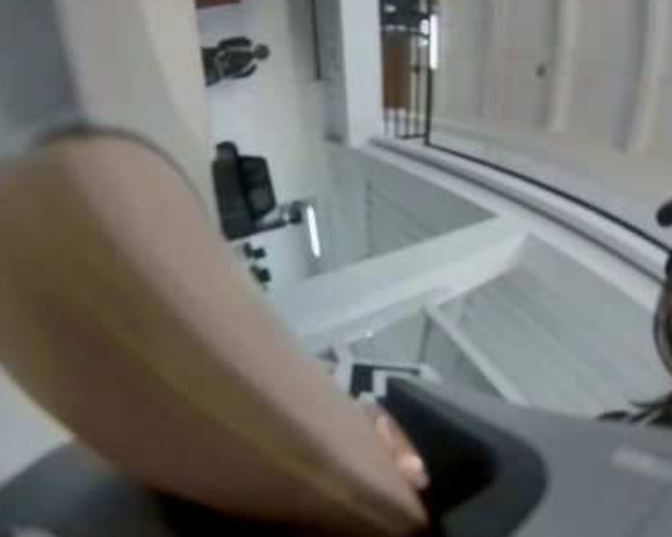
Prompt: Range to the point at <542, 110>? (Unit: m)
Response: 3.51

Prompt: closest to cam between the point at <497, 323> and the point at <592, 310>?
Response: point at <592, 310>

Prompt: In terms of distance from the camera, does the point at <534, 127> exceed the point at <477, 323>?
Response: yes

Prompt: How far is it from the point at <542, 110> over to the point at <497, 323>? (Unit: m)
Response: 4.17

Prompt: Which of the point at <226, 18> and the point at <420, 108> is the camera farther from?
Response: point at <420, 108>

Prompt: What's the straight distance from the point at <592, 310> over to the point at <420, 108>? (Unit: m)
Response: 3.59

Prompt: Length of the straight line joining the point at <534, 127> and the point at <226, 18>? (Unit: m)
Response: 5.29

